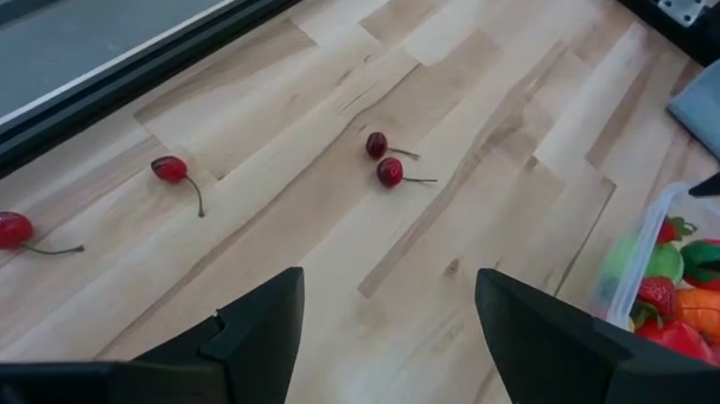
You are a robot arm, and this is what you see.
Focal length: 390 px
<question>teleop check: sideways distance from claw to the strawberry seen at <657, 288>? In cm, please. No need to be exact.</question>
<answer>21cm to the right.</answer>
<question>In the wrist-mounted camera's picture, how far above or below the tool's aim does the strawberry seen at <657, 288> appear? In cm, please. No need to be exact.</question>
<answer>It's 9cm down.</answer>
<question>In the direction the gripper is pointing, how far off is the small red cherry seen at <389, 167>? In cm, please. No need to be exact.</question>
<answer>I'd say 21cm.</answer>
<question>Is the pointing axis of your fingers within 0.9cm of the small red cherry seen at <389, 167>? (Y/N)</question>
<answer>N</answer>
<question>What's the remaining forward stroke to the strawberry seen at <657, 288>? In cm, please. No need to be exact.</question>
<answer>Around 15cm forward.</answer>
